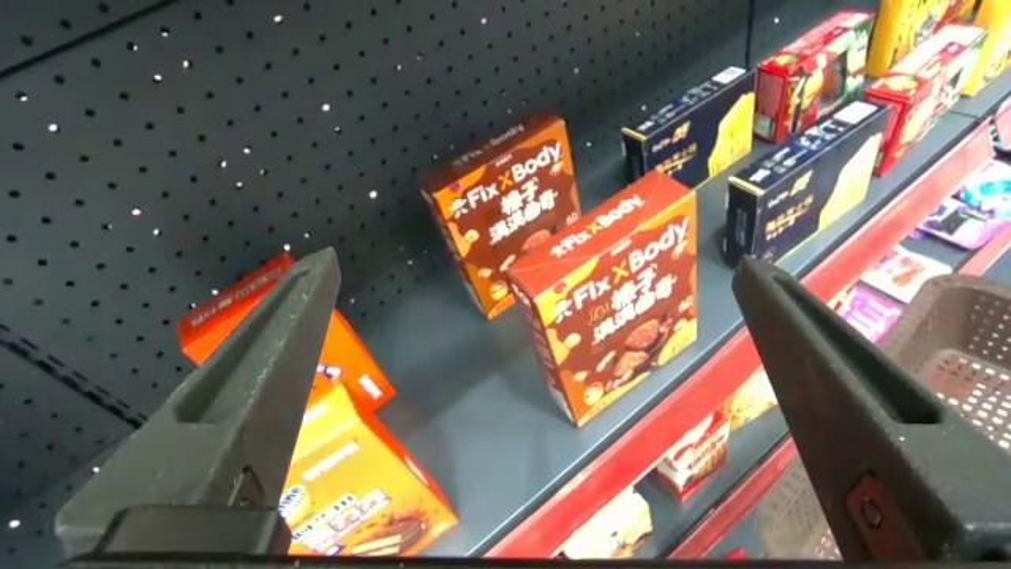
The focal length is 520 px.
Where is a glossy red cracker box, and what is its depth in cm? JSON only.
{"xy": [605, 290], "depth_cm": 36.3}
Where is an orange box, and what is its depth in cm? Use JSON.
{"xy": [209, 323], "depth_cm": 39.7}
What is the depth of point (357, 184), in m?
0.518
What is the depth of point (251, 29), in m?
0.405
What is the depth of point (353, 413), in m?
0.312
